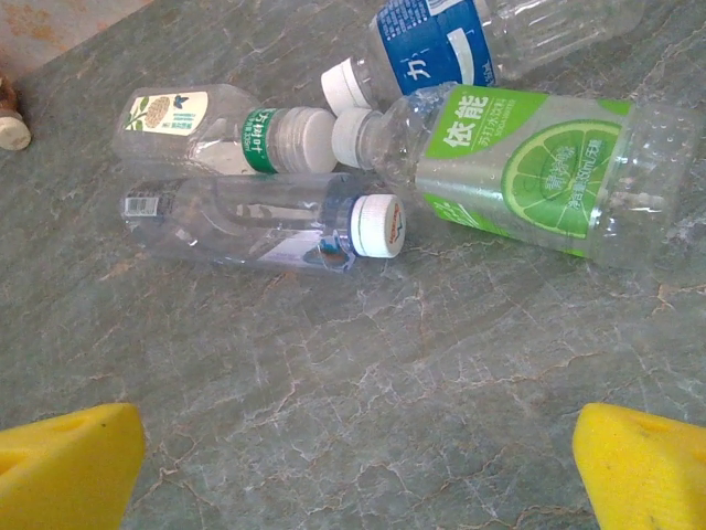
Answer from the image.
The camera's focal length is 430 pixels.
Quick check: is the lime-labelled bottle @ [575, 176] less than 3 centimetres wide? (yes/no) no
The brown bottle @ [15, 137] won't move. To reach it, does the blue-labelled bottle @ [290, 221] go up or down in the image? up
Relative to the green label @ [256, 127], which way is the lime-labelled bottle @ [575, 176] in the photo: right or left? right
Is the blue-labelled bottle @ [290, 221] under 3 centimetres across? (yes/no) no
